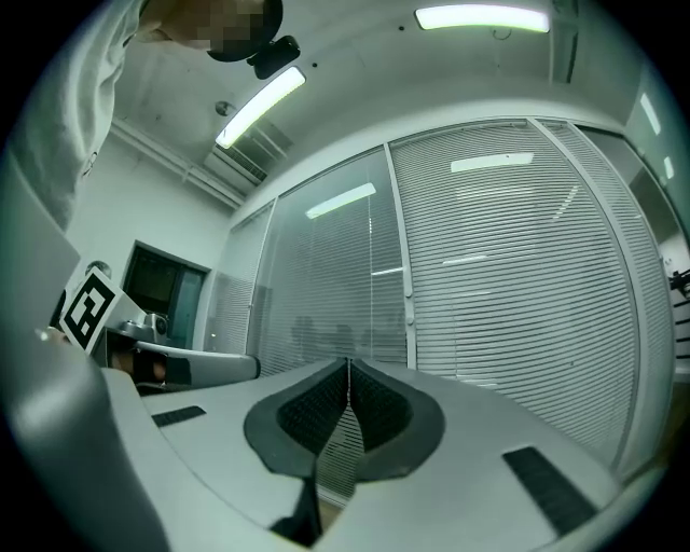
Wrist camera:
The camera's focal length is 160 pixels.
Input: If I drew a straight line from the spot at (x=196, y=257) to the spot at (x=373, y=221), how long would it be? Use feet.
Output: About 8.9 feet.
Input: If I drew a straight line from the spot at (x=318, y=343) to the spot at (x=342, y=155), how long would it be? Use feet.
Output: About 4.8 feet.
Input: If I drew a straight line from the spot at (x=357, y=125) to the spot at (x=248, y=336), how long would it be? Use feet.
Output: About 7.3 feet.
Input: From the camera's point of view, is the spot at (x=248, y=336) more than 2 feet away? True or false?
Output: True.
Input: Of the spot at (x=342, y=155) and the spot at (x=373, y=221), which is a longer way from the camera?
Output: The spot at (x=342, y=155) is further.
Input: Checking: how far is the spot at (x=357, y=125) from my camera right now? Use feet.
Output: The spot at (x=357, y=125) sits about 4.4 feet away.
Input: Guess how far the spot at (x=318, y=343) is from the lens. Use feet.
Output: About 2.6 feet.
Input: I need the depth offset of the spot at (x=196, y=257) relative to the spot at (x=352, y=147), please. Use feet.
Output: Looks like 2.6 feet.
